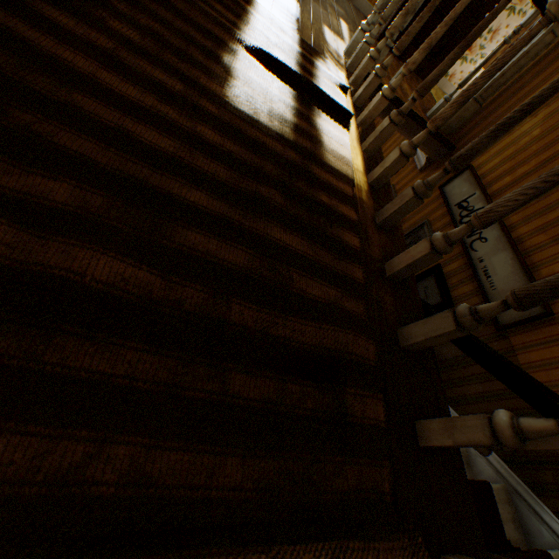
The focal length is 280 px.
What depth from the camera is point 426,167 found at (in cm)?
400

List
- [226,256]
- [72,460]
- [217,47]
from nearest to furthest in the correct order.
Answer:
[72,460]
[226,256]
[217,47]

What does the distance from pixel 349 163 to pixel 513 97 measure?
3088 mm

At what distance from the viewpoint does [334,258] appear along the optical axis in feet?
3.68

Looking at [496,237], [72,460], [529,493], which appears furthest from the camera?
[496,237]

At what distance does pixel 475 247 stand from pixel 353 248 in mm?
2472

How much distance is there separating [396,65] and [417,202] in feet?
13.8

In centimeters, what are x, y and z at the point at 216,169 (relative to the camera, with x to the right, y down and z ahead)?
(-23, -39, 100)

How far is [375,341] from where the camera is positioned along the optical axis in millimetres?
1057

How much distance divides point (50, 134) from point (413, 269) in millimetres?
1347

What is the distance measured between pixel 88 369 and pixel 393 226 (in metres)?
1.54

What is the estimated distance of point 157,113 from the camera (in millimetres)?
975

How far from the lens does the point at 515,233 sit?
2.69 meters

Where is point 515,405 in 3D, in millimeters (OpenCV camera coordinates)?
(1918, 1025, 2270)

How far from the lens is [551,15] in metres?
1.05

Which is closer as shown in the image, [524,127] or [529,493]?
[529,493]

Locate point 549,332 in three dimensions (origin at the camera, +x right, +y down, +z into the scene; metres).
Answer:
(2.16, 0.42, 2.24)

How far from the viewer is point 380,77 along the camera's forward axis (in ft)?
6.86

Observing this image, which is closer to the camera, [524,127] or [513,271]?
[513,271]

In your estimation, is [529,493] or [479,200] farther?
[479,200]

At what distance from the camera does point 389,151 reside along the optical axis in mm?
4883

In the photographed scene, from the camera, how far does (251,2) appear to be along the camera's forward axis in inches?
80.1

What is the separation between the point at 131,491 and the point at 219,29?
78.7 inches
